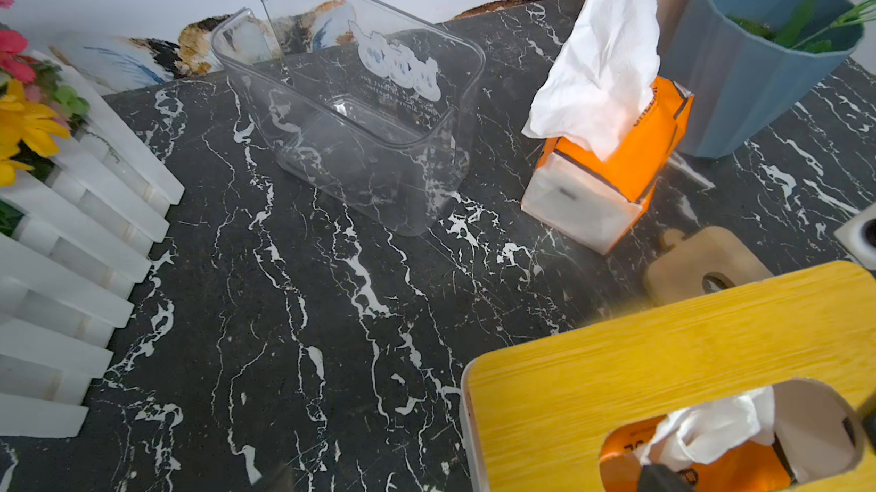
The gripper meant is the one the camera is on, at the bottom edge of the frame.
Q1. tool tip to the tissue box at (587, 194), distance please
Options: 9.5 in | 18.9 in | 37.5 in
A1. 9.5 in

